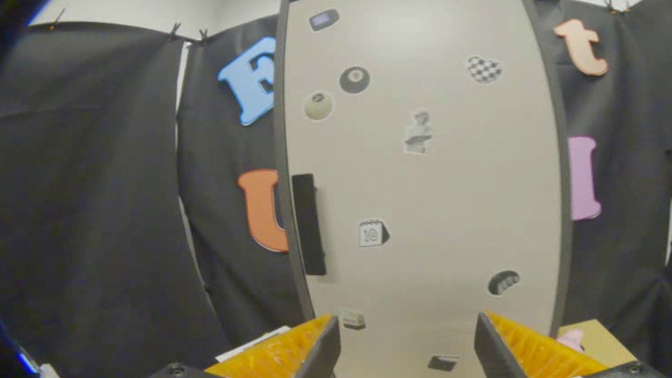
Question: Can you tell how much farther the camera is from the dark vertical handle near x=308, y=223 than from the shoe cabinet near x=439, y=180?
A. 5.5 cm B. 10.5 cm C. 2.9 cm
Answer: A.

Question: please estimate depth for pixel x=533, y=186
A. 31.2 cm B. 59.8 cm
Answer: A.

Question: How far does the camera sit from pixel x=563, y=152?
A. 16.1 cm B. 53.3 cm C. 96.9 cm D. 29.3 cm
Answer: D.

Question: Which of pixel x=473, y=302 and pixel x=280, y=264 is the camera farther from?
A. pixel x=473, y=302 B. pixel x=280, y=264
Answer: B.

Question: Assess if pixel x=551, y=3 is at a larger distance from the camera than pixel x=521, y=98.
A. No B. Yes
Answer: B.

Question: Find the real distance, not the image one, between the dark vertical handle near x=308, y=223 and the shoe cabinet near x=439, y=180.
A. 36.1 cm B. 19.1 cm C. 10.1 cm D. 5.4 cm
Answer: B.

